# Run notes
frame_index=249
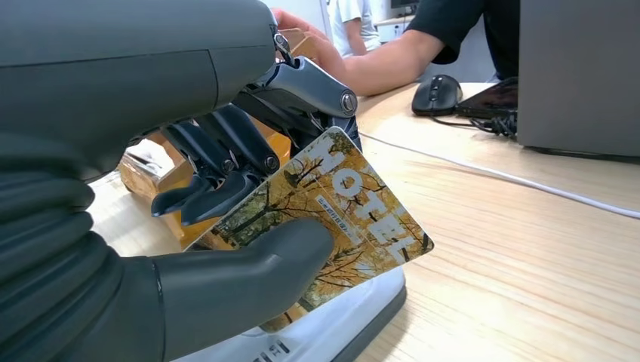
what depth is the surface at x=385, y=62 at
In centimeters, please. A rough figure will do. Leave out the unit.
56

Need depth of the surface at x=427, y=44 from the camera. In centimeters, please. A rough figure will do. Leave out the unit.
59

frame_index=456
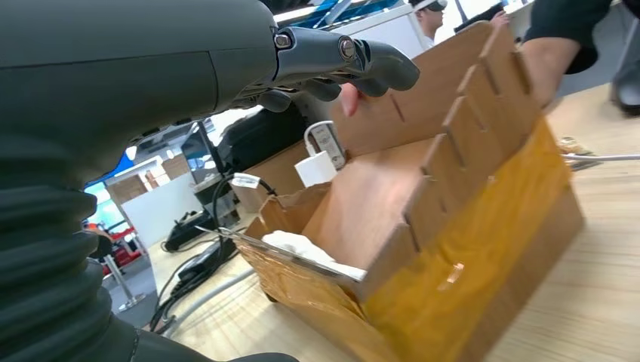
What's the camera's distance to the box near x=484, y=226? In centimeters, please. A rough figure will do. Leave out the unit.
17

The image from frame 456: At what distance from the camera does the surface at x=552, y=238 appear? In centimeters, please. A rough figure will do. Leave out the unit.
20

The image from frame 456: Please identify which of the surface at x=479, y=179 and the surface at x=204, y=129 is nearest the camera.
surface at x=479, y=179

